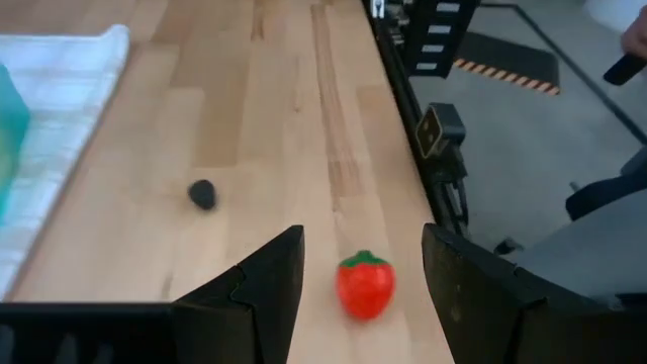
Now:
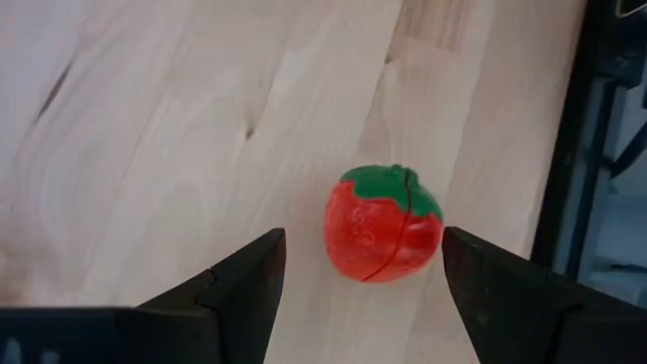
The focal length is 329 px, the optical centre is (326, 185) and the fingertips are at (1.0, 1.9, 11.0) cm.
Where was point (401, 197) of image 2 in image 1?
[369, 261]
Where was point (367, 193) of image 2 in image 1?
[352, 266]
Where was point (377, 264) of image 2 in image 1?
[371, 297]
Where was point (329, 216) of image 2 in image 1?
[339, 288]
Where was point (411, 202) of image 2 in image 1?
[372, 260]
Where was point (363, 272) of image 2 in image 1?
[367, 306]
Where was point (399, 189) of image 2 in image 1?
[366, 258]
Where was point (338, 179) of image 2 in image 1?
[334, 271]
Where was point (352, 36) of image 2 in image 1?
[312, 205]
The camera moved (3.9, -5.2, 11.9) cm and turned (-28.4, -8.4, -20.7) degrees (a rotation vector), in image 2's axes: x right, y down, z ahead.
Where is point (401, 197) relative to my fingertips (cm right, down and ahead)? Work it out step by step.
Same point in image 1: (369, 261)
Lens distortion: small
Corrected for the turn = (369, 261) rotated by (28.4, 8.4, 20.7) degrees = (419, 118)
Shift in y = 118 - 197 = -79 px
Pixels from centre = 118 - 185 = -67 px
Depth = (focal length × move down - pixels from centre × move ahead) / shift = (329 × (-5.2) - (-67) × 11.9) / (-79) = (-1710.8 - (-797.3)) / (-79) = -913.5 / (-79) = 11.6 cm
Right of the camera = (x - centre x) × depth / focal length = (401 - 326) × 11.6 / 329 = 2.6 cm
Down from the camera = (y - centre y) × depth / focal length = (197 - 185) × 11.6 / 329 = 0.4 cm
Offset = (right, down, depth) - fingertips = (2.6, 0.4, 11.6) - (1.0, 1.9, 11.0) = (1.6, -1.5, 0.6) cm
Between the fingers? maybe
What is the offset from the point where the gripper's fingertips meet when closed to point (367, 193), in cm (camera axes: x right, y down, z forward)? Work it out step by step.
Same point in image 1: (352, 266)
Lens distortion: small
Corrected for the turn = (352, 266) rotated by (28.4, 8.4, 20.7) degrees = (400, 116)
Shift in y = 116 - 193 = -77 px
Pixels from centre = 116 - 185 = -69 px
Depth = (focal length × move down - pixels from centre × move ahead) / shift = (329 × (-5.2) - (-69) × 11.9) / (-77) = (-1710.8 - (-821.1)) / (-77) = -889.7 / (-77) = 11.6 cm
Right of the camera = (x - centre x) × depth / focal length = (367 - 326) × 11.6 / 329 = 1.4 cm
Down from the camera = (y - centre y) × depth / focal length = (193 - 185) × 11.6 / 329 = 0.3 cm
Offset = (right, down, depth) - fingertips = (1.4, 0.3, 11.6) - (1.0, 1.9, 11.0) = (0.4, -1.6, 0.6) cm
Between the fingers? maybe
